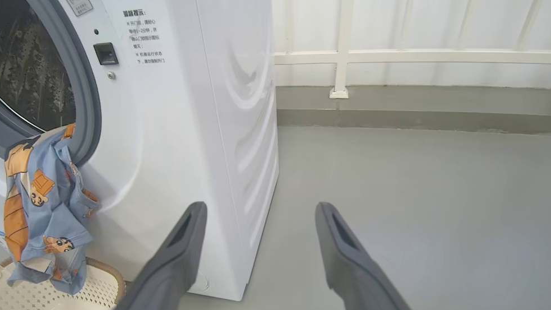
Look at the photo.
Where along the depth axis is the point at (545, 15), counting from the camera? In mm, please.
897 mm.

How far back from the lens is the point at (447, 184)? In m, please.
0.763 m.

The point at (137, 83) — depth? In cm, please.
27.3 cm.

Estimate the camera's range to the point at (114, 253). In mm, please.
476 mm.

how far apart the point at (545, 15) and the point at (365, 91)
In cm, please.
58.4 cm.

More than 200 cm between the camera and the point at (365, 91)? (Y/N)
N.

